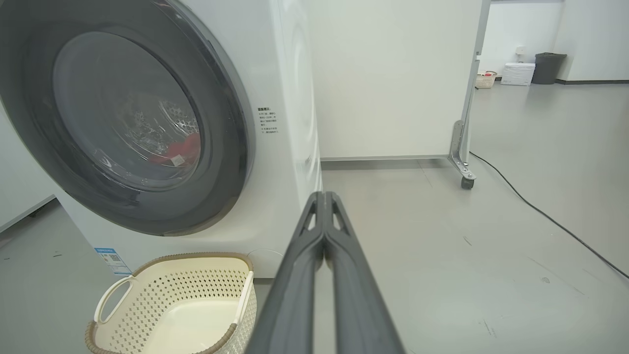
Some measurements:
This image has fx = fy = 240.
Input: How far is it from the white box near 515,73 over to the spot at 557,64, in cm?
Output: 34.0 cm
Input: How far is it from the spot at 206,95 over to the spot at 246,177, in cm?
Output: 14.0 cm
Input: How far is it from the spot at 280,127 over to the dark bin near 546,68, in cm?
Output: 304.3 cm
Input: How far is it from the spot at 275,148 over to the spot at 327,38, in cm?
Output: 60.1 cm
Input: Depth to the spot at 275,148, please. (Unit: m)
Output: 0.419 m
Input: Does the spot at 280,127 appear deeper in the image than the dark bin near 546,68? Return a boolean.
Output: false
